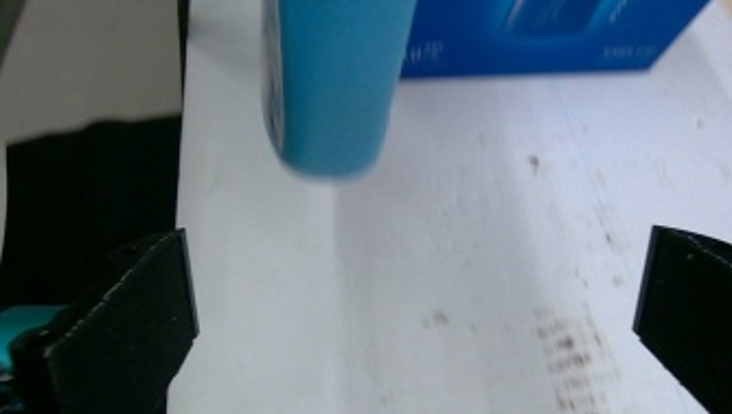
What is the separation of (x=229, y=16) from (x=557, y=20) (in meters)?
0.262

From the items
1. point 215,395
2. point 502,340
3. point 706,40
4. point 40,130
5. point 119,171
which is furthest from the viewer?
point 40,130

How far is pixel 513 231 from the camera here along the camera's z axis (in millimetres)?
329

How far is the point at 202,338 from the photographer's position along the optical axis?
0.279 metres

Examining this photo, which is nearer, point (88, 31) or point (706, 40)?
point (706, 40)

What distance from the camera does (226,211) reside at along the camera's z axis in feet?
1.045

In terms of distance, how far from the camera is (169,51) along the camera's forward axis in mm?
1205

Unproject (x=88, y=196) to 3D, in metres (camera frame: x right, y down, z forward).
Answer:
(-0.225, -0.009, 0.384)

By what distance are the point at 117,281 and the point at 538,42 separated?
1.190 ft

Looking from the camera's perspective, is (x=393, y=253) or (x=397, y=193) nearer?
(x=393, y=253)

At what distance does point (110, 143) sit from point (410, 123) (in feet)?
0.854

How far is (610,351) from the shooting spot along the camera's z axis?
0.295 meters

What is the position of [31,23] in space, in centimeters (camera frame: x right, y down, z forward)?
(-85.5, -47.1, 121.3)

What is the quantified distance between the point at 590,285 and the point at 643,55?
208mm

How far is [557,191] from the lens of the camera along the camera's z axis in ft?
1.140

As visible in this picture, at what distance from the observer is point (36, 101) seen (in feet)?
3.633

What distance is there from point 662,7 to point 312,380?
1.165ft

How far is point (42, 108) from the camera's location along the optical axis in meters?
1.100

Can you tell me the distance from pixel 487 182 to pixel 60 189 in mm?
337

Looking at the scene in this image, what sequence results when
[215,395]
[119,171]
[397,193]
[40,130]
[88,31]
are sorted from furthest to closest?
[88,31], [40,130], [119,171], [397,193], [215,395]

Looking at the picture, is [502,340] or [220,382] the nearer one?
[220,382]

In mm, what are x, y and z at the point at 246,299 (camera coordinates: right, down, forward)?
(-74, 57, 292)

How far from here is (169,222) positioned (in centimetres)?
38.9
